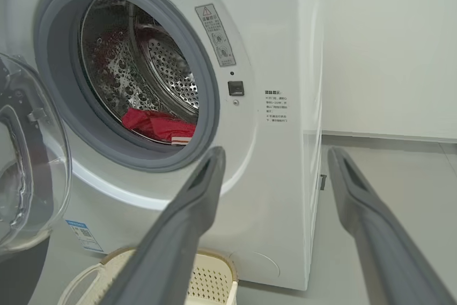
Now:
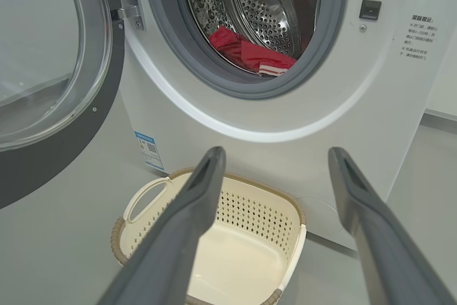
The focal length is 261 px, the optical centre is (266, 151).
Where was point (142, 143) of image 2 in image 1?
[76, 229]
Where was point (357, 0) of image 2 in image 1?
[224, 82]
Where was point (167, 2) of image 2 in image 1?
[71, 99]
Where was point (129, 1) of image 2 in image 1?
[37, 104]
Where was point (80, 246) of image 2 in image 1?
out of view
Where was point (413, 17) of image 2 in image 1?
[266, 92]
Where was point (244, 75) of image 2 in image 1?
[160, 148]
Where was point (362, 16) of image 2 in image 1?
[232, 93]
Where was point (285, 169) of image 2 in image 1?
[212, 228]
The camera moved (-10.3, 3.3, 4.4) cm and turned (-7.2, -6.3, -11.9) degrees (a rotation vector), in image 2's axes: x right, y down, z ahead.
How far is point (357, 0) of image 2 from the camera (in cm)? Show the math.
Match in image 1: (224, 82)
Lens distortion: small
With the camera's turn undone = (224, 82) rotated by (7.2, 6.3, 11.9) degrees = (271, 42)
Disparity in x = 271 - 357 = -86 px
Pixels from centre = 271 - 266 = 5 px
Depth = (focal length * move right - pixels from centre * move ahead) / disparity = (261 * (-10.3) - 5 * 4.4) / (-86) = (-2688.3 - 22) / (-86) = -2710.3 / (-86) = 31.5 cm
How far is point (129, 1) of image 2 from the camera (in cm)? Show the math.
Match in image 1: (37, 104)
Lens distortion: too large to triangulate
Depth: about 43.9 cm
